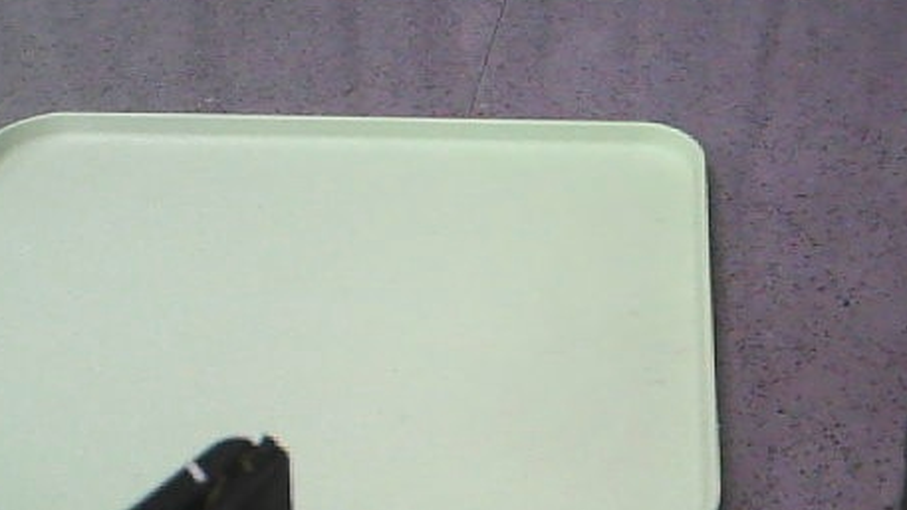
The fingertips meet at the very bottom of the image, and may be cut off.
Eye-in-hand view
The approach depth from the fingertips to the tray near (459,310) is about 27.8cm.
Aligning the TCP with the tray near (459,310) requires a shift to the left.
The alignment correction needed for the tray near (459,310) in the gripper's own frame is 5.2cm to the left and 10.5cm down.
